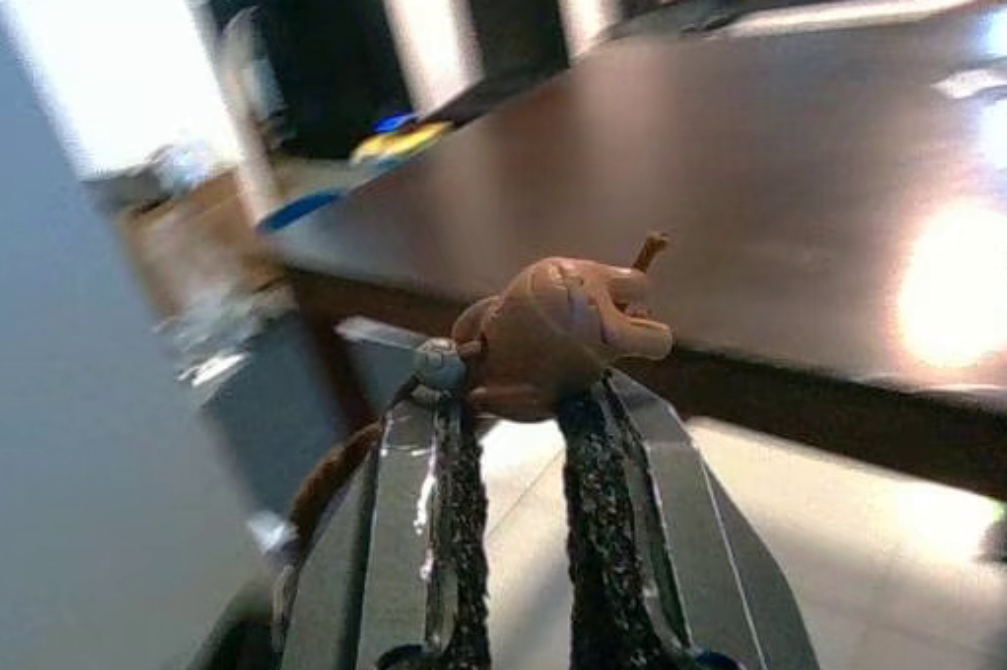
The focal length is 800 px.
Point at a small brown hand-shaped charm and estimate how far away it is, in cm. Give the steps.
Location: (537, 343)
Edges: (467, 380), (646, 284)
Apparent size = sqrt((646 - 467)**2 + (380 - 284)**2) = 203 px
Real size ~ 2.6 cm
Distance from the camera = focal length * real size / apparent size = 800 * 2.6 / 203 = 10.2 cm
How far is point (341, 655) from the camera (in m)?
0.067
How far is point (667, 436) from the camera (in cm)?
8.8
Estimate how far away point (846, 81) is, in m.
0.833
